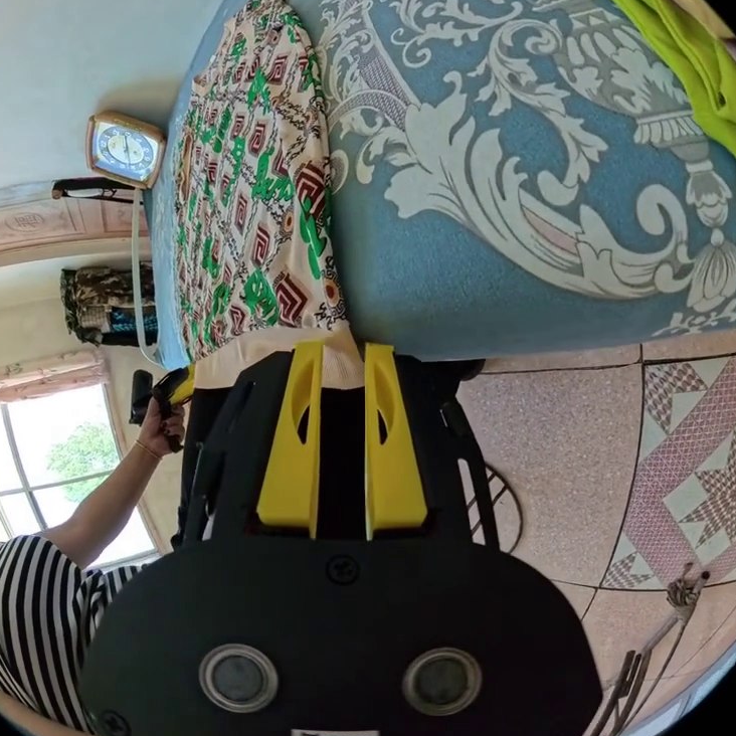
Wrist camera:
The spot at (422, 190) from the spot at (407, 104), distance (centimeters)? 6.8cm
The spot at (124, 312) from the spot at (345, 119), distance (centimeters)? 315.4cm
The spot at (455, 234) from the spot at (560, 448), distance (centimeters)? 76.5cm
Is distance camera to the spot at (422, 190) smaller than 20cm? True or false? True
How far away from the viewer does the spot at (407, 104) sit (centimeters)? 13.2cm
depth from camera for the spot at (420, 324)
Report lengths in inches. 6.5in
